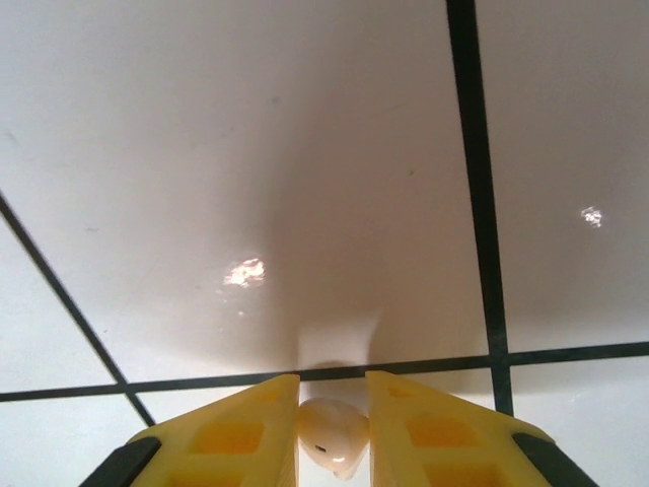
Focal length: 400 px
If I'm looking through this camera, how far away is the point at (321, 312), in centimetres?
8.8cm or so.
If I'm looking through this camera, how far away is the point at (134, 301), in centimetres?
9.6cm or so.
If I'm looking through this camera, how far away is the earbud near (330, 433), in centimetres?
9.5cm or so.
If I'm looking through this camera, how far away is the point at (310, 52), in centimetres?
6.3cm or so.
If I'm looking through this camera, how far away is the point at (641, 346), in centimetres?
7.9cm or so.
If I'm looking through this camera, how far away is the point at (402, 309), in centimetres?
8.4cm or so.
